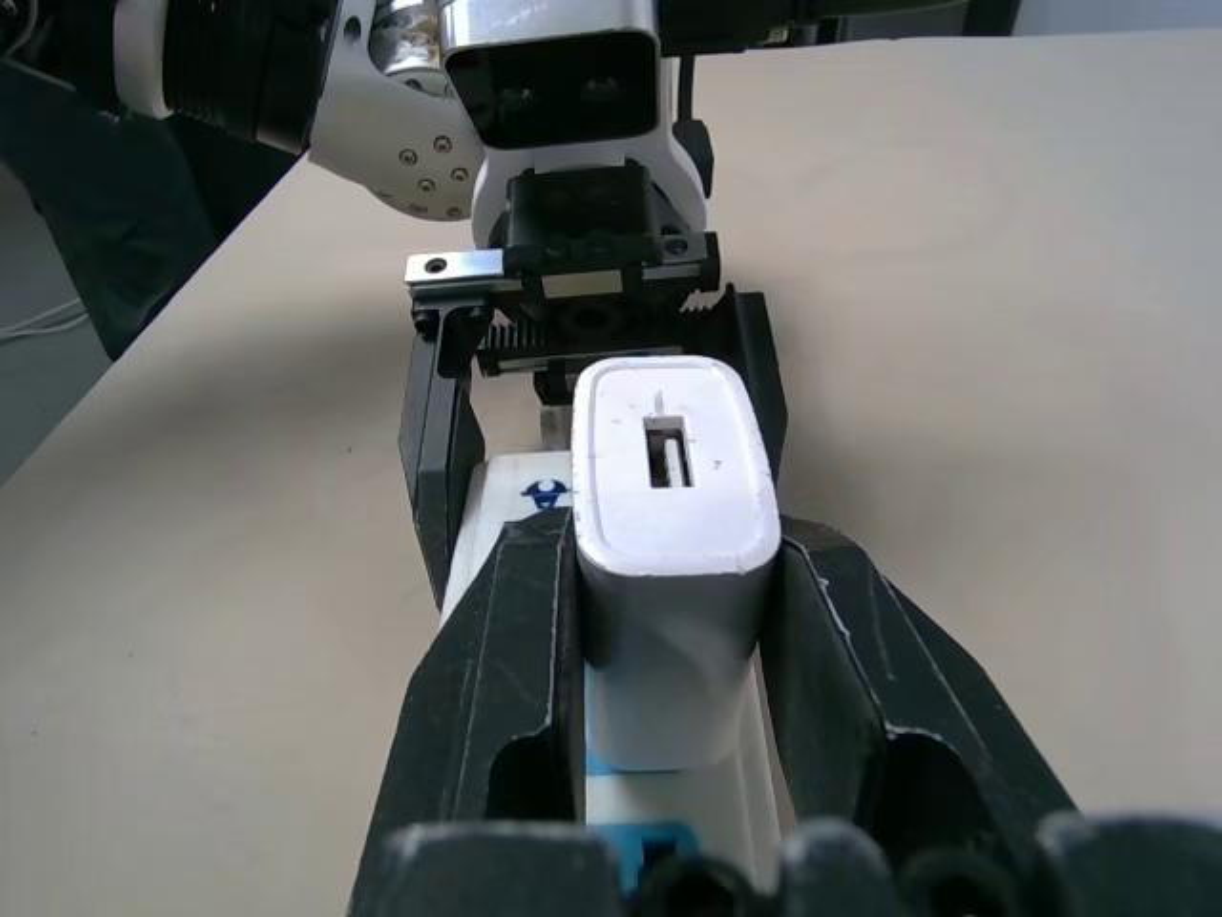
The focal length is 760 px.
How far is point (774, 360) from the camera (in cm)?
17.6
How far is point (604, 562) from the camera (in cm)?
8.0
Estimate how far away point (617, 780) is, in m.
0.11
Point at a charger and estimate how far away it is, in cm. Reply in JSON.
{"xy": [676, 524], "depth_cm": 8.3}
